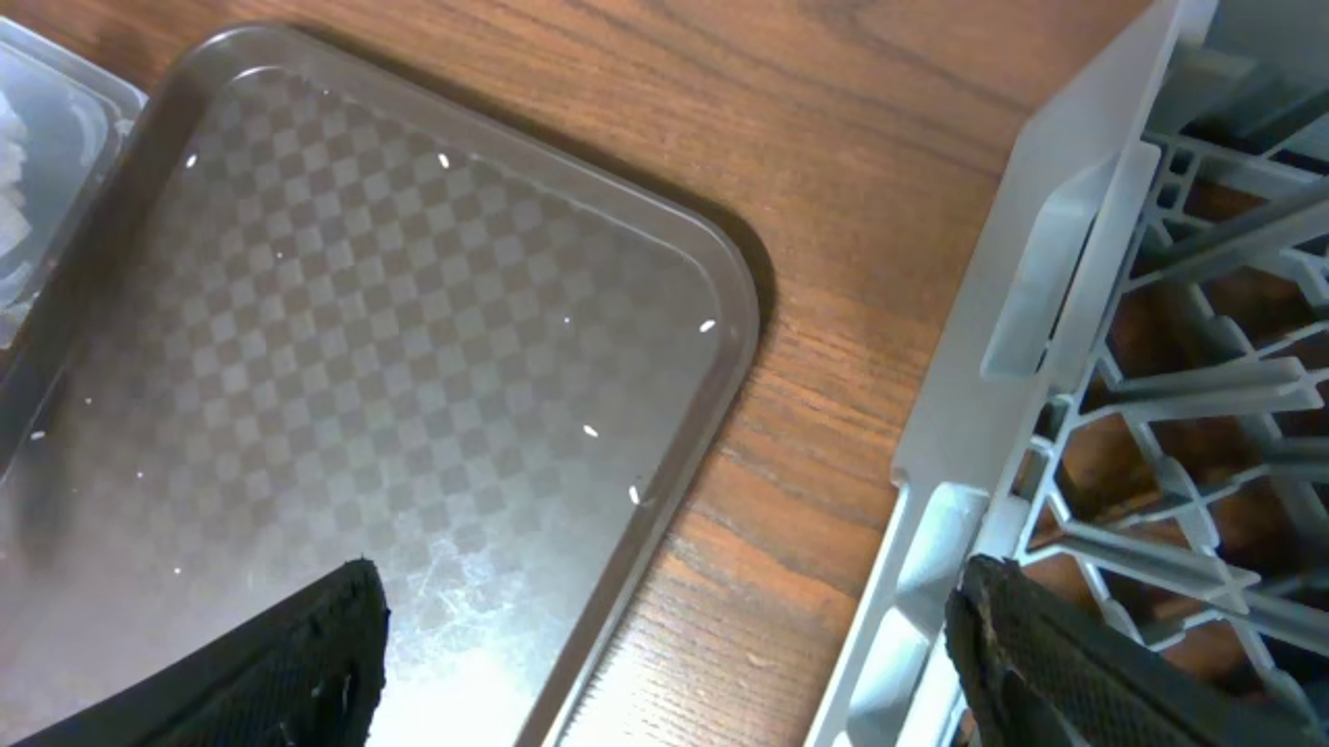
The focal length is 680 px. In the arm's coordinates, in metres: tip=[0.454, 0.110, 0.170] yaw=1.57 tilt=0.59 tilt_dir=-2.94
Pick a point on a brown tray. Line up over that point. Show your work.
Brown tray: pixel (389, 339)
Going straight down, the gripper lands at: (719, 521)
Gap right in the picture ≈ -0.142 m
Gap up in the picture ≈ 0.077 m
Picture right, in the arm's axes = (cos(yaw), sin(yaw)) = (cos(1.57), sin(1.57)) = (0.001, 1.000)
Picture up, in the arm's axes = (-sin(yaw), cos(yaw)) = (-1.000, 0.001)
Move = gap right × picture right + gap up × picture up = -0.142 × (0.001, 1.000) + 0.077 × (-1.000, 0.001) = (-0.077, -0.142) m
Goal = tip + move = (0.454, 0.110) + (-0.077, -0.142) = (0.377, -0.032) m
Length of the move = √((-0.077)² + (-0.142)²) = 0.162 m
Already lined up (within 0.02 m)? 0.162 ≥ 0.02, so no
